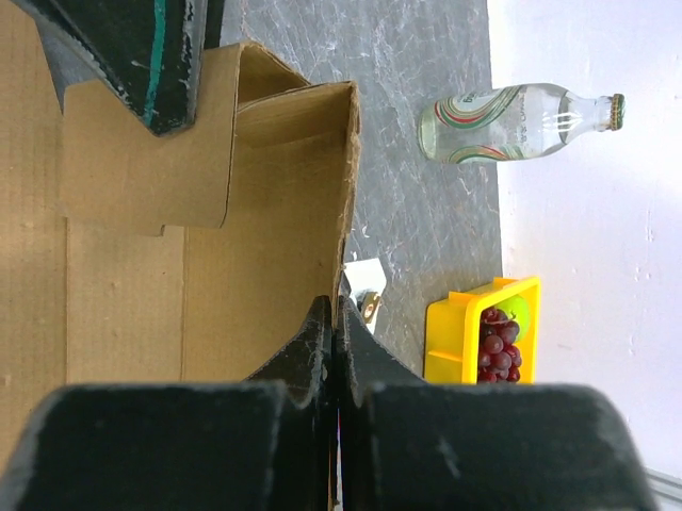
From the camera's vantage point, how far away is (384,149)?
368 mm

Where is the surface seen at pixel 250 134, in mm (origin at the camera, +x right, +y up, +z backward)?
(-34, 47, -162)

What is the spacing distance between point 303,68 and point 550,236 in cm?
48.7

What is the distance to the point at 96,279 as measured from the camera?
192mm

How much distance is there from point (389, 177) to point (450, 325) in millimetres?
168

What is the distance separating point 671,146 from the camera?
1.612 feet

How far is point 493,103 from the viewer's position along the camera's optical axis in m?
0.359

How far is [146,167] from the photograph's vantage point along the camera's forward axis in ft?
0.414

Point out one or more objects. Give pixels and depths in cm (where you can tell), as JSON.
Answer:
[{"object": "glass bottle", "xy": [512, 112]}, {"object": "yellow fruit tray", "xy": [448, 341], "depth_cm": 43.3}]

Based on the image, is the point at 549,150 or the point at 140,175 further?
the point at 549,150

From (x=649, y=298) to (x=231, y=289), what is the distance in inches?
23.97

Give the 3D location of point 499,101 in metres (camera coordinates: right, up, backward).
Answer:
(0.138, 0.133, -0.356)

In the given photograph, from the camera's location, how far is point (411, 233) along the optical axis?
41.8cm

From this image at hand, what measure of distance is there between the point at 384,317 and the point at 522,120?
209mm

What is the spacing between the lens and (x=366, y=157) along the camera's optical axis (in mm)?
348

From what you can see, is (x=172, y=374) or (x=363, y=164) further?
(x=363, y=164)

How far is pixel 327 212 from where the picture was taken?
158mm

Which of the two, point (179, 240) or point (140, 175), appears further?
point (179, 240)
